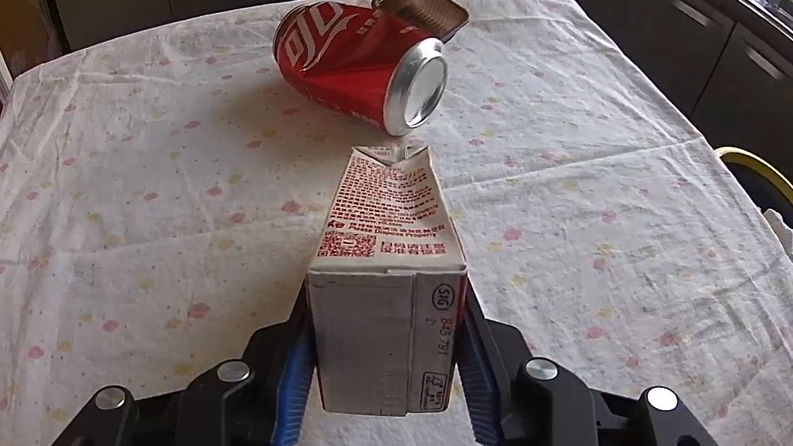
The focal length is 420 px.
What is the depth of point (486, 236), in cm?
21.8
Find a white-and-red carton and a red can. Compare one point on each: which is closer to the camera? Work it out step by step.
White-and-red carton: pixel (389, 266), depth: about 8.9 cm
Red can: pixel (359, 62), depth: about 24.7 cm
Depths: 8.9 < 24.7
Answer: white-and-red carton
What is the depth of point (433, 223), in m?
0.108
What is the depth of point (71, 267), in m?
0.182
